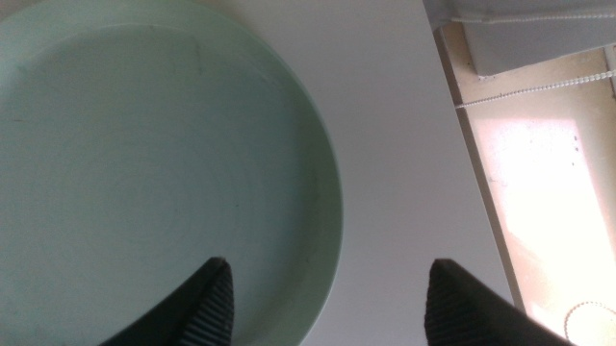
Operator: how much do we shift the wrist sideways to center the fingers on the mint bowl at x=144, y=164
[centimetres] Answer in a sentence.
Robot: The left/right gap between the gripper fingers and the mint bowl at x=144, y=164 measures 8.1 cm left.
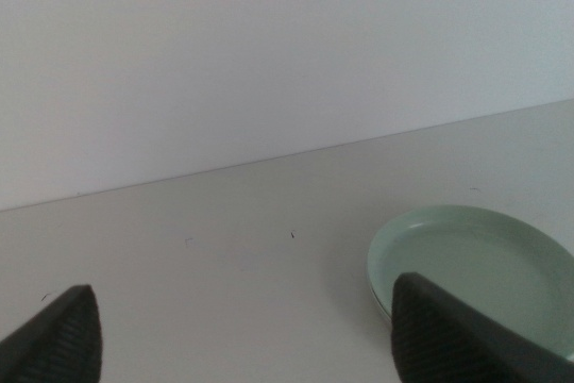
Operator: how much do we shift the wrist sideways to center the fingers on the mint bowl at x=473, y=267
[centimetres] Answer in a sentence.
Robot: The left/right gap between the gripper fingers and the mint bowl at x=473, y=267 measures 24.0 cm right.
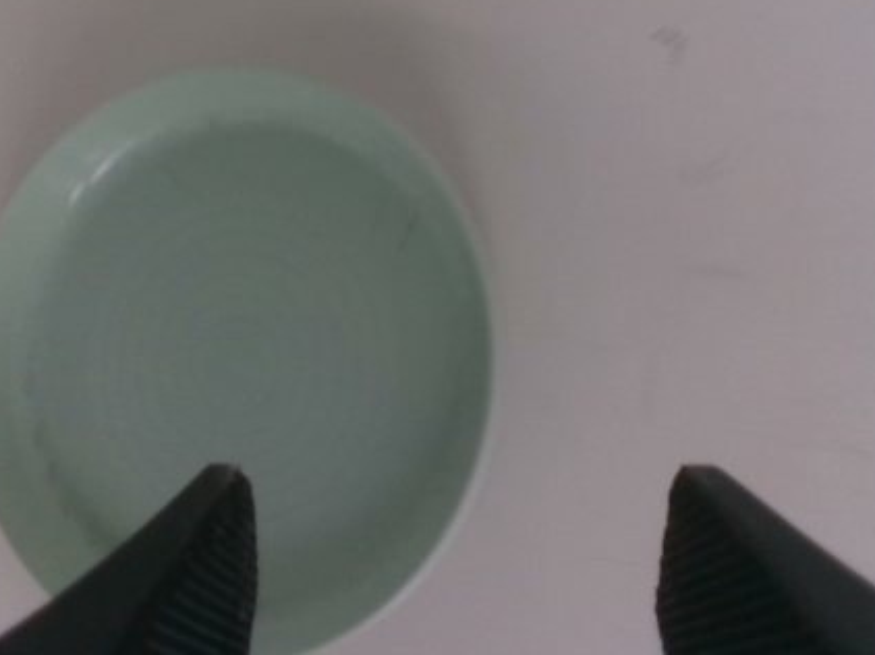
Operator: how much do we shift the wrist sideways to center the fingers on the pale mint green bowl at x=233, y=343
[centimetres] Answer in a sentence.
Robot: The left/right gap between the gripper fingers and the pale mint green bowl measures 6.7 cm left.
